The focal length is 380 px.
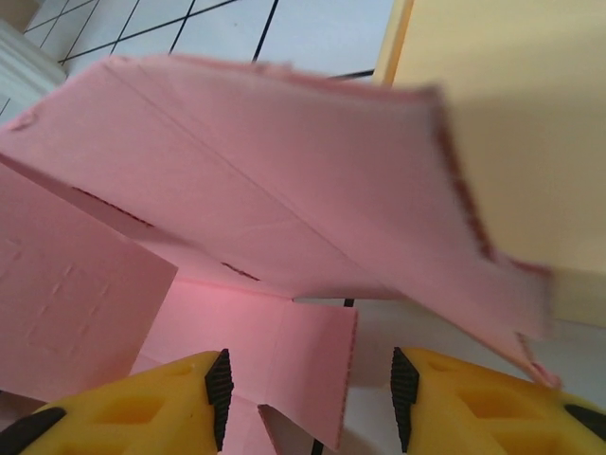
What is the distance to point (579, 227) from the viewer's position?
82mm

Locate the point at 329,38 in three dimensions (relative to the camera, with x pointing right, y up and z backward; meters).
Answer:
(0.016, 0.111, -0.214)

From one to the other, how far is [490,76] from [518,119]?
0.059 feet

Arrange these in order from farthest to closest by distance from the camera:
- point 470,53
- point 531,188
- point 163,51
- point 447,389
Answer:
point 163,51
point 470,53
point 531,188
point 447,389

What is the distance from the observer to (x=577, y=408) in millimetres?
62

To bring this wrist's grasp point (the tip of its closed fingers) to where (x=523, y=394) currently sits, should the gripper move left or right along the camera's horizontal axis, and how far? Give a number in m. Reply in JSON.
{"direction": "right", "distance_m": 0.037}

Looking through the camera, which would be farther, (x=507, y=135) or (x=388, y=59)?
(x=388, y=59)

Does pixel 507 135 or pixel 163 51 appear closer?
pixel 507 135

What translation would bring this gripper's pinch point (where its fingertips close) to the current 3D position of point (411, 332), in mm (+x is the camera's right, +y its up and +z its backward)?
(36, -1, -37)

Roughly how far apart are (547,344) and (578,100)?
69mm

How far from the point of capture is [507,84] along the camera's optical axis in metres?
0.104

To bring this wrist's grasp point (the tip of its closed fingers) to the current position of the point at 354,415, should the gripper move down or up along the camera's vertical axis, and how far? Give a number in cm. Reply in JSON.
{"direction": "down", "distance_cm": 2.9}

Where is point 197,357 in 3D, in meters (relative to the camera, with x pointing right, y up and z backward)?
(-0.024, -0.029, -0.084)

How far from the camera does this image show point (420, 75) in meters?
0.120

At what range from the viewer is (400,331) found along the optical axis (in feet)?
0.433

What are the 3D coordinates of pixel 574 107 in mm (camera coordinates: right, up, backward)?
(68, 31, -93)

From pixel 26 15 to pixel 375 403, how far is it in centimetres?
81.0

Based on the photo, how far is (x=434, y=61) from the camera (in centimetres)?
12.0

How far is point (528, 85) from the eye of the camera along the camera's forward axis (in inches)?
3.97

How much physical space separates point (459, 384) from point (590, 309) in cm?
5.4

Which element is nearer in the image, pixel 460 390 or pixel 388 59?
pixel 460 390

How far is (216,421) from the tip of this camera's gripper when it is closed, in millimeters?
25

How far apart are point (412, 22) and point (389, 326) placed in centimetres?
10.8

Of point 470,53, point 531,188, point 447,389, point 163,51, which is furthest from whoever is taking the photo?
point 163,51

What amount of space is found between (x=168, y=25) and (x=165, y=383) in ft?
1.125

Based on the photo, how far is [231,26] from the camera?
0.896 ft

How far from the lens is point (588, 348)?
106 millimetres
